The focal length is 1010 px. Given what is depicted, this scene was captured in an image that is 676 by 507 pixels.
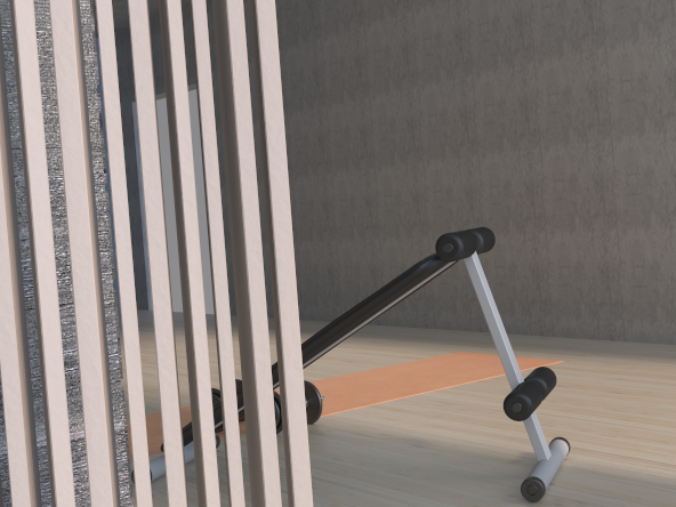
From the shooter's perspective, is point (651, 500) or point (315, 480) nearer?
point (651, 500)

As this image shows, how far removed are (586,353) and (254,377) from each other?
4690 millimetres

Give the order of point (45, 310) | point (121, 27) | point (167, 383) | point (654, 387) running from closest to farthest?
1. point (45, 310)
2. point (167, 383)
3. point (654, 387)
4. point (121, 27)

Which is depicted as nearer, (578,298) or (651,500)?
(651,500)

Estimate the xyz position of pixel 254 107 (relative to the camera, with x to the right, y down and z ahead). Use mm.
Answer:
(-686, -1189, 8254)

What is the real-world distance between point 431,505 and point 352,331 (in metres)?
0.61

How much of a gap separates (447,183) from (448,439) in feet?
10.5

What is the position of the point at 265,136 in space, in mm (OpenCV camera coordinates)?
(-60, -96, 832)

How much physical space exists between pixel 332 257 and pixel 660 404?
394 cm

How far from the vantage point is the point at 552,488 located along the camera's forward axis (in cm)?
290

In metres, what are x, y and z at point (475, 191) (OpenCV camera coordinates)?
(0.87, -0.39, 6.39)

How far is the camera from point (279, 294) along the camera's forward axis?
2.74 ft

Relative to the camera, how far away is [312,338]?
3054 millimetres

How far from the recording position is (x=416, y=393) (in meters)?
4.50

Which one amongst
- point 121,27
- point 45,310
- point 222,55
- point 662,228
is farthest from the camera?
point 121,27

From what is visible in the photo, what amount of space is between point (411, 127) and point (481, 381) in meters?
2.57

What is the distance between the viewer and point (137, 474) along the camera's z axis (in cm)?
75

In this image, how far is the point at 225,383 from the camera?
31.5 inches

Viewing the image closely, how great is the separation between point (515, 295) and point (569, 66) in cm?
141

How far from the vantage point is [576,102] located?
5.72 m

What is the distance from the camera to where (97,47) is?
33.4 ft

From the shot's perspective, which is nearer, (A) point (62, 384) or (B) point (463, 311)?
(A) point (62, 384)

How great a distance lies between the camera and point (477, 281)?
3.01 meters
